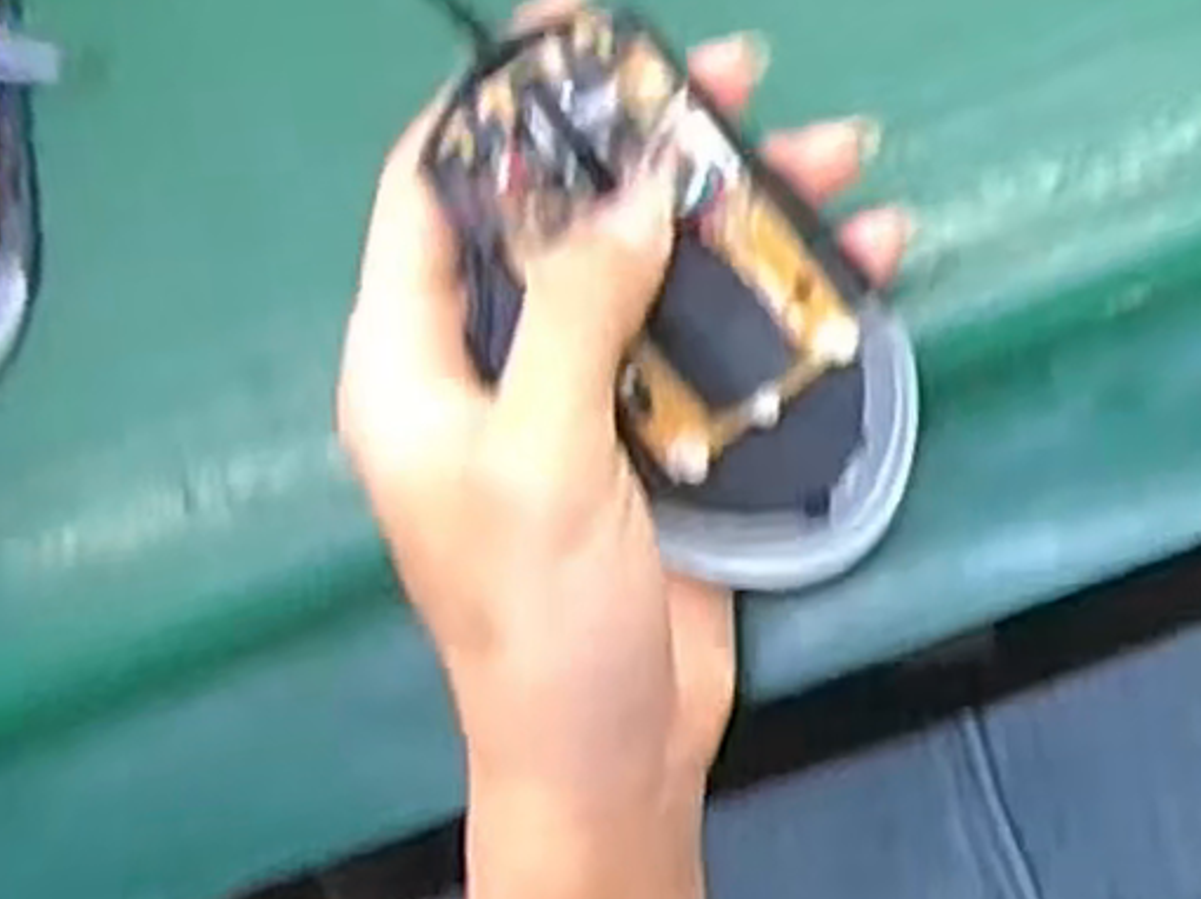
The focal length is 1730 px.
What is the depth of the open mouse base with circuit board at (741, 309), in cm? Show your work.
Edges: (458, 78), (887, 536)
Real span ≈ 11.6 cm
Apparent span = √((887 - 458)² + (536 - 78)²) = 628 px
Distance = focal length · real span / apparent span = 1730 · 11.6 / 628 = 32.0 cm
